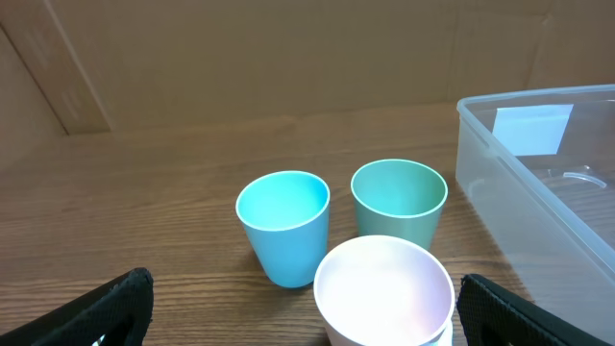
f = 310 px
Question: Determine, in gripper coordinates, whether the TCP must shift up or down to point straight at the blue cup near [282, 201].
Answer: down

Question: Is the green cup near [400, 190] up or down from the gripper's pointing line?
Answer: down

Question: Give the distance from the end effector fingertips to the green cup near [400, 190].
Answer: around 21.8 centimeters

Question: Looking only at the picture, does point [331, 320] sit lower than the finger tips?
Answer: yes

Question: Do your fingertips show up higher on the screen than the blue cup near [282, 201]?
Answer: no

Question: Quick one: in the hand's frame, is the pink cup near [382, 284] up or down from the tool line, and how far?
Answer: down 9.4 centimeters

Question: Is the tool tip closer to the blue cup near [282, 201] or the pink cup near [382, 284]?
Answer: the pink cup

